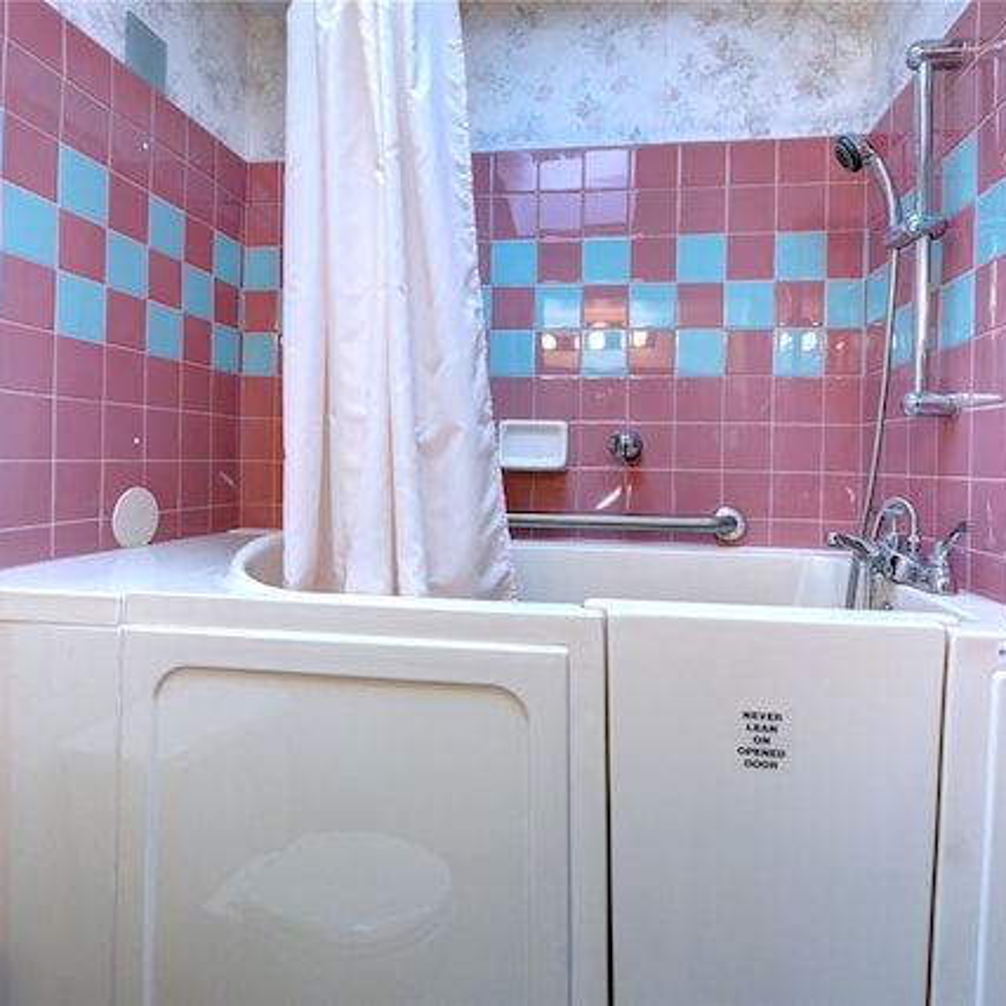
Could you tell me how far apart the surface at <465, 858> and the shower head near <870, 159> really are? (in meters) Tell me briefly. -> About 1.161 meters apart.
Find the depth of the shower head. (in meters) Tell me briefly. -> It's roughly 1.188 meters from the lens.
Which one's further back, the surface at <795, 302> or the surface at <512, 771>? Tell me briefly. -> The surface at <795, 302>.
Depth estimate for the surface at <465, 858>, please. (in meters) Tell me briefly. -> Looks like 0.788 meters.
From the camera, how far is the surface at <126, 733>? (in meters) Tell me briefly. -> About 0.836 meters from the camera.
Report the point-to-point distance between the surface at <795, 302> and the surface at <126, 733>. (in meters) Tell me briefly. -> Roughly 1.278 meters in a straight line.
